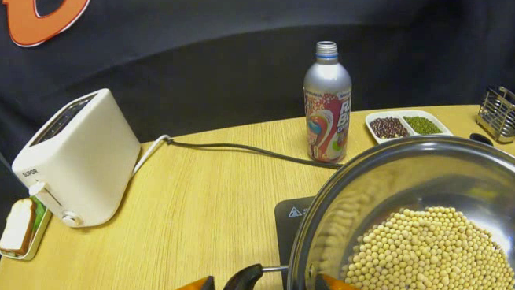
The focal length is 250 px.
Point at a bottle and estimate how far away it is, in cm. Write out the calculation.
Location: (327, 101)
Opposite edges: (304, 102), (351, 102)
Span in pixels = 351 - 304 = 47 px
True span ≈ 5.6 cm
Distance = focal length × true span / span in pixels = 250 × 5.6 / 47 = 29.8 cm
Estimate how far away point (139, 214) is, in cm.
32.9
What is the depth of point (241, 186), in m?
0.349
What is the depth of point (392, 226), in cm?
20.1
